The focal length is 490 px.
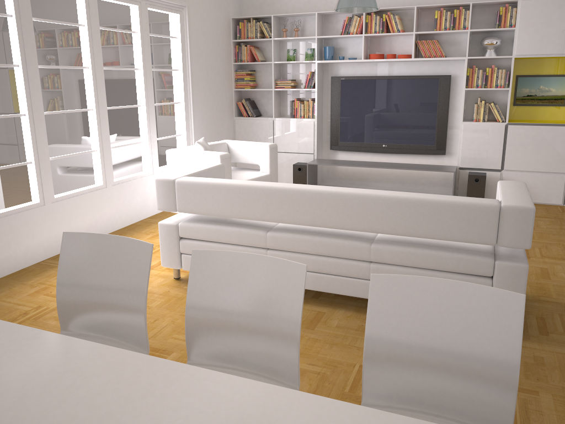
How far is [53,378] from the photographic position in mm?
1433

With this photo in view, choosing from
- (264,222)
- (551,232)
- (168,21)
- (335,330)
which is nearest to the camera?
(335,330)

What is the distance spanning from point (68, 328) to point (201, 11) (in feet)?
17.5

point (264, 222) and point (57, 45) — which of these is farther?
point (57, 45)

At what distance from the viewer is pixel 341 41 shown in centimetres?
702

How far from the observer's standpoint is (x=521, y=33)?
5.90 m

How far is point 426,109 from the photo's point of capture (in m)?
6.72

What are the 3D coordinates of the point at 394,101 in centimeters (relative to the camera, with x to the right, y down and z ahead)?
(157, -140, 685)

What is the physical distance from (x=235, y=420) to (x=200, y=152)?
4140mm

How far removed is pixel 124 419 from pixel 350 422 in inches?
22.7

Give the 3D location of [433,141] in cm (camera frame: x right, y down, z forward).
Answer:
(209, -84, 678)

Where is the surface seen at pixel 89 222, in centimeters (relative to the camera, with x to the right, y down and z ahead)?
(-195, 21, 494)

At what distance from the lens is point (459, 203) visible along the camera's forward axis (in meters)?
2.94

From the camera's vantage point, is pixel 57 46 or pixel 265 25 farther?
pixel 265 25

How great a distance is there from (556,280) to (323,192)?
2.12 m

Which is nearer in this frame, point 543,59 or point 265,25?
point 543,59

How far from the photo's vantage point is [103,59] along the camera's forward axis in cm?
500

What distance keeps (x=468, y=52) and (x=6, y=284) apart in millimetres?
5691

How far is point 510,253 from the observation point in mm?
3054

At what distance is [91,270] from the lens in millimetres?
2104

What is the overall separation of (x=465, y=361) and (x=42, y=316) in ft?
9.51

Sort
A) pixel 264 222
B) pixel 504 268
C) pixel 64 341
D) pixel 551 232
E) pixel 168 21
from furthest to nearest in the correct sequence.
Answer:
pixel 168 21
pixel 551 232
pixel 264 222
pixel 504 268
pixel 64 341

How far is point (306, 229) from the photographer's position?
3.51 meters
